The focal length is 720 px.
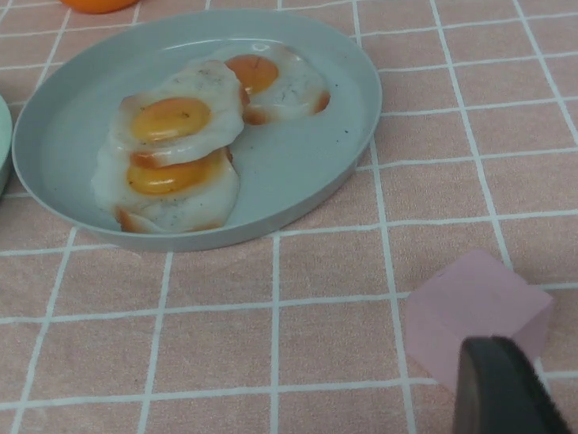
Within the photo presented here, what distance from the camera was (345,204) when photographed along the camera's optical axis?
1.076 ft

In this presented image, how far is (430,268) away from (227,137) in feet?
0.378

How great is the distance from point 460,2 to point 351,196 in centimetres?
18.1

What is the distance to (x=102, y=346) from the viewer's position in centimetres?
28.5

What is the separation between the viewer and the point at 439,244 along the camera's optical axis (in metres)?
0.306

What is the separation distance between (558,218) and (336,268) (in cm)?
9.8

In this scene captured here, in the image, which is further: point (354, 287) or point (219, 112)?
point (219, 112)

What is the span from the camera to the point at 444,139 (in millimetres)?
354

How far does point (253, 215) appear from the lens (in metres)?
0.325

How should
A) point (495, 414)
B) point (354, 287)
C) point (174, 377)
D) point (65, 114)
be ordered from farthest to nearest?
point (65, 114) > point (354, 287) > point (174, 377) > point (495, 414)

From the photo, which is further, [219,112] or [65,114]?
[65,114]

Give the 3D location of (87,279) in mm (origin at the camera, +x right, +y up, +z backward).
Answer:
(-88, -27, -311)

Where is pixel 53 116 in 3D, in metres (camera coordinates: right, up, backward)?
(-0.125, 0.053, -0.378)

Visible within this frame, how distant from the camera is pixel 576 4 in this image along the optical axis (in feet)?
1.401

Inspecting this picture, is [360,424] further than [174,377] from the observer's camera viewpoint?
No

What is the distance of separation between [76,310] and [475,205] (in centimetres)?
17.8

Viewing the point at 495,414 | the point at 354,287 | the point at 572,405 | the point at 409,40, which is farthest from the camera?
the point at 409,40

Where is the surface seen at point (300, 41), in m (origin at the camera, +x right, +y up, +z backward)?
(0.007, 0.101, -0.412)

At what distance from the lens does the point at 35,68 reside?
0.439 m

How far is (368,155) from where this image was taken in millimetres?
350

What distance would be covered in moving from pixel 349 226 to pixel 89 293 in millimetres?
116

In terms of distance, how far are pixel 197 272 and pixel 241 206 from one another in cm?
4.1

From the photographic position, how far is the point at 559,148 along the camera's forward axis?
340 millimetres
